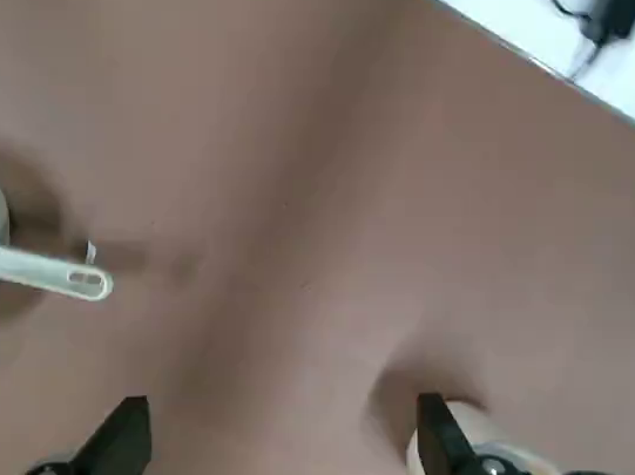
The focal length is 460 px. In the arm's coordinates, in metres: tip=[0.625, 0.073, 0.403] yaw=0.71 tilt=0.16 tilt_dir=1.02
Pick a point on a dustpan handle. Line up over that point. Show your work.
Dustpan handle: pixel (47, 275)
Spot straight below the gripper: (255, 261)
Gap right in the image ≈ -0.229 m
Gap up in the image ≈ -0.007 m
Image right, in the arm's axes = (cos(yaw), sin(yaw)) = (cos(0.71), sin(0.71)) = (0.758, 0.652)
Image up, in the arm's axes = (-sin(yaw), cos(yaw)) = (-0.652, 0.758)
Move = gap right × image right + gap up × image up = -0.229 × (0.758, 0.652) + (-0.007) × (-0.652, 0.758) = (-0.169, -0.155) m
Goal = tip + move = (0.625, 0.073) + (-0.169, -0.155) = (0.456, -0.082) m
Length of the move = √((-0.169)² + (-0.155)²) = 0.229 m
Lined up to begin with (within 0.02 m)? 0.229 ≥ 0.02, so no
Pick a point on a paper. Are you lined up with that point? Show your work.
Paper: pixel (89, 253)
Spot straight below the gripper: (255, 261)
Gap right in the image ≈ -0.189 m
Gap up in the image ≈ 0.013 m
Image right, in the arm's axes = (cos(yaw), sin(yaw)) = (cos(0.71), sin(0.71)) = (0.758, 0.652)
Image up, in the arm's axes = (-sin(yaw), cos(yaw)) = (-0.652, 0.758)
Move = gap right × image right + gap up × image up = -0.189 × (0.758, 0.652) + 0.013 × (-0.652, 0.758) = (-0.152, -0.113) m
Goal = tip + move = (0.625, 0.073) + (-0.152, -0.113) = (0.473, -0.040) m
Length of the move = √((-0.152)² + (-0.113)²) = 0.189 m
Lined up (within 0.02 m)? 0.189 ≥ 0.02, so no
